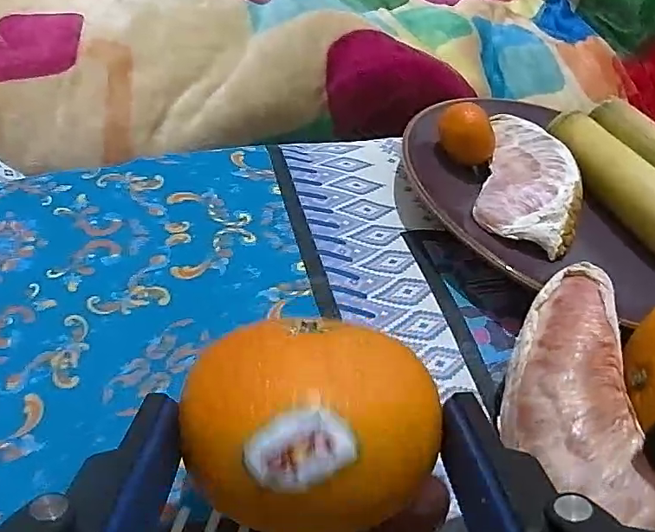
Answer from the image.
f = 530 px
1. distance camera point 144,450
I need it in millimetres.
92 mm
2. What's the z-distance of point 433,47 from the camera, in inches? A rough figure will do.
20 in
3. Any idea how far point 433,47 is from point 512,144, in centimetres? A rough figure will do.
29 cm
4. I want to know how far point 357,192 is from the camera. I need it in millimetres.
255 mm
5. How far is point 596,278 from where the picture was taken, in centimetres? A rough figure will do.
17 cm
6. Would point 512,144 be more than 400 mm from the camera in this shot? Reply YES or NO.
NO
